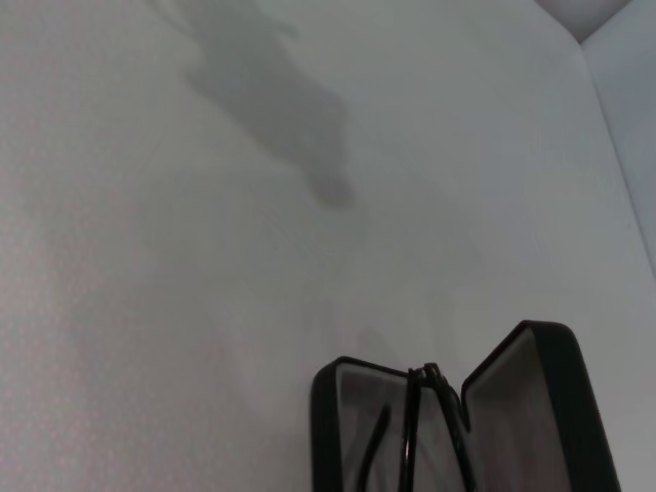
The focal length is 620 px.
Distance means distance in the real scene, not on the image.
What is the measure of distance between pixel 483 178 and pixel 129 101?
8.73 inches

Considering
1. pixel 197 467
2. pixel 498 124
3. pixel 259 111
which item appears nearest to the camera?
pixel 197 467

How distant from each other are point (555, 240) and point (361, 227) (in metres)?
0.18

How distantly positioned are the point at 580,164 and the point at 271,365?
366 millimetres

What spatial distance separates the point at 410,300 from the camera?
277mm

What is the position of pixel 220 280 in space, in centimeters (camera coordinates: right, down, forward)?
(-4.0, 1.1, 21.6)

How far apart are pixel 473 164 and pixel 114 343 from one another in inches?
10.05

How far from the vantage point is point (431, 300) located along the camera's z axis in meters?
0.29

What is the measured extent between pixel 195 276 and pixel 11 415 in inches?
2.79

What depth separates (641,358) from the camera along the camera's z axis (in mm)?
406

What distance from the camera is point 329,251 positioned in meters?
0.26

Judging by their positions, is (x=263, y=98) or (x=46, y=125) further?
(x=263, y=98)

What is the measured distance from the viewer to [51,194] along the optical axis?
0.19m

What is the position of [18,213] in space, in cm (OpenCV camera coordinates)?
(-9.1, -1.0, 18.1)

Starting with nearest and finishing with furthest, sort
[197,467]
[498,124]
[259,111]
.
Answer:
[197,467], [259,111], [498,124]

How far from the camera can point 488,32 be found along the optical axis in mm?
492

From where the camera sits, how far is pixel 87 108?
0.699 ft

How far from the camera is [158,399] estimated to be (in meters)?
0.18

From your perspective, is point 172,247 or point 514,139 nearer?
point 172,247

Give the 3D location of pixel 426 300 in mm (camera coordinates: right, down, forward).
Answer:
(42, 25, 285)

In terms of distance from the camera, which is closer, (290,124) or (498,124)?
(290,124)

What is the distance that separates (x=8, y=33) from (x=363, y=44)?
198mm

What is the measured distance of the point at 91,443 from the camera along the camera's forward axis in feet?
0.54
